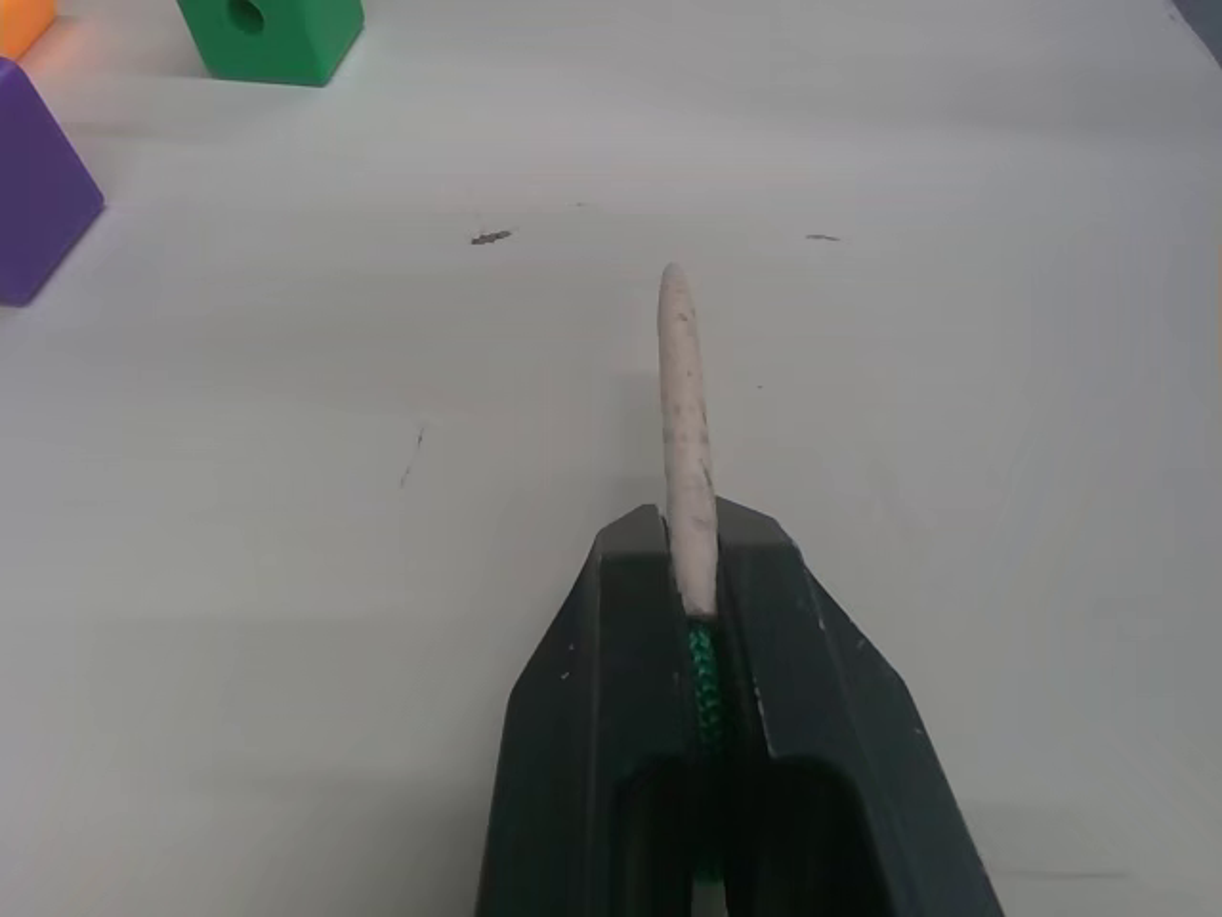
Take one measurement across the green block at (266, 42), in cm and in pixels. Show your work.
True span ~ 3.3 cm
Opposite edges: (195, 42), (352, 42)
Span in pixels = 352 - 195 = 157 px
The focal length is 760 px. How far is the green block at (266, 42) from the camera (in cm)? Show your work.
Distance = focal length * true span / span in pixels = 760 * 3.3 / 157 = 16.0 cm
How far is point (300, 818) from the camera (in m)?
0.08
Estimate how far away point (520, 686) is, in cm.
6.9
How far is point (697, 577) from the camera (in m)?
0.07
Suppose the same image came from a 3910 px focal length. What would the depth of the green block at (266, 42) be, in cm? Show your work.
Distance = focal length * true span / span in pixels = 3910 * 3.3 / 157 = 82.2 cm
